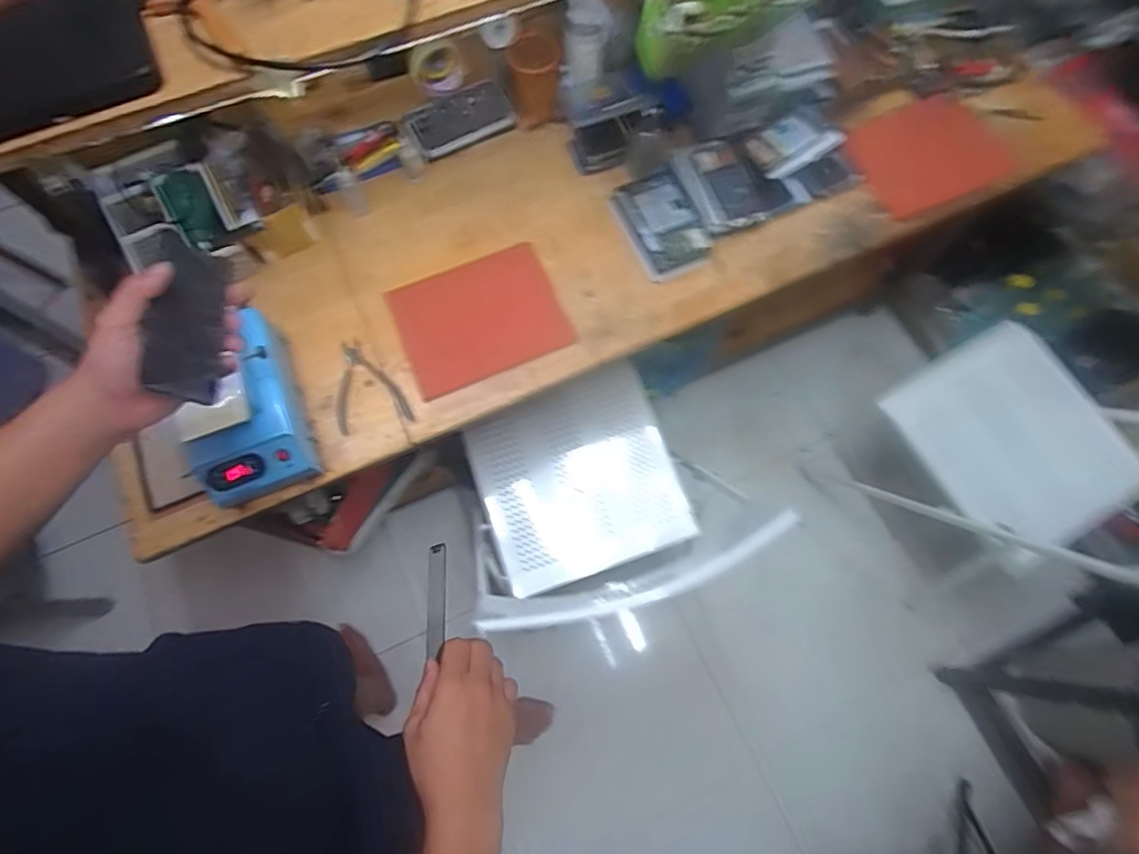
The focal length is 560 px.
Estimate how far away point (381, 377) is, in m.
0.862
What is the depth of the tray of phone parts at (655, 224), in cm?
94.2
